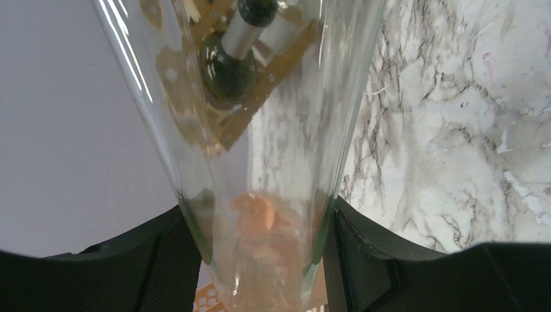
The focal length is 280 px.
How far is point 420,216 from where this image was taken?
27.2 cm

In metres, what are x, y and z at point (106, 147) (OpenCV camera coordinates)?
(-0.359, -0.024, 0.583)

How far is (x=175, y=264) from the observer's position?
3.42 inches

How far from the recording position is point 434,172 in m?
0.255

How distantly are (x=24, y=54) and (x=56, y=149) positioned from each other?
0.177m

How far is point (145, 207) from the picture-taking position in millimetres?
631

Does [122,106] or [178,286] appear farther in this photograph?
[122,106]

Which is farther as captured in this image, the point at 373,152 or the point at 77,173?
the point at 77,173

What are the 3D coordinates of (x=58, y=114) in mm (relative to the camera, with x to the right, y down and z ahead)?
(-428, -88, 541)

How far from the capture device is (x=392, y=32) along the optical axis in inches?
11.30

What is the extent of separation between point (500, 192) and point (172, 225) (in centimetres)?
23.1

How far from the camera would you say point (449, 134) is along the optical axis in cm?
24.0

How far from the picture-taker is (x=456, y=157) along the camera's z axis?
0.236m

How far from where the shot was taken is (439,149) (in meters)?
0.249

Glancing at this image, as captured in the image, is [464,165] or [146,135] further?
[146,135]

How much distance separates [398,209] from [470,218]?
0.073 metres

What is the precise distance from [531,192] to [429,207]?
0.268 ft
